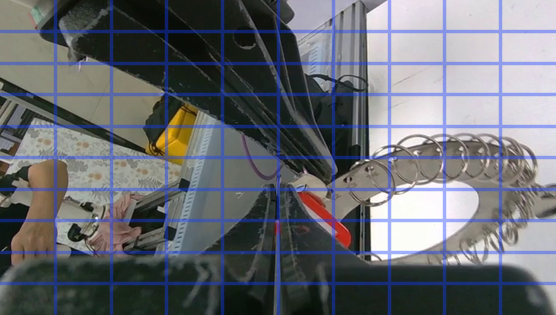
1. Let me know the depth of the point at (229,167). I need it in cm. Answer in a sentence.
The estimated depth of the point at (229,167) from the camera is 81.3 centimetres.
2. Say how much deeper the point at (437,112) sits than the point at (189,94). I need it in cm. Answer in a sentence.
The front-to-back separation from the point at (189,94) back to the point at (437,112) is 32.3 centimetres.
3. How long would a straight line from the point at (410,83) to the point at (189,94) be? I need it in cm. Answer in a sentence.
From the point at (410,83) to the point at (189,94) it is 45.0 centimetres.
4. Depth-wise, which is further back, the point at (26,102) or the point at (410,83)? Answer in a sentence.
Checking the point at (26,102) against the point at (410,83), the farther from the camera turns out to be the point at (26,102).
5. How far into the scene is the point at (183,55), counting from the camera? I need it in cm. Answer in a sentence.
The distance between the lens and the point at (183,55) is 13.5 centimetres.
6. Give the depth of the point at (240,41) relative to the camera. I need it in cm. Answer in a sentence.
Along the camera's viewing axis, the point at (240,41) is 14.0 centimetres out.
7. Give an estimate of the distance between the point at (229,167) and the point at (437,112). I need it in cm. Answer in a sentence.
A straight line from the point at (229,167) to the point at (437,112) would be 46.6 centimetres long.
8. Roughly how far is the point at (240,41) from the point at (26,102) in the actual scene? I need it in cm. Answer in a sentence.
A string stretched from the point at (240,41) to the point at (26,102) would measure 269.4 centimetres.
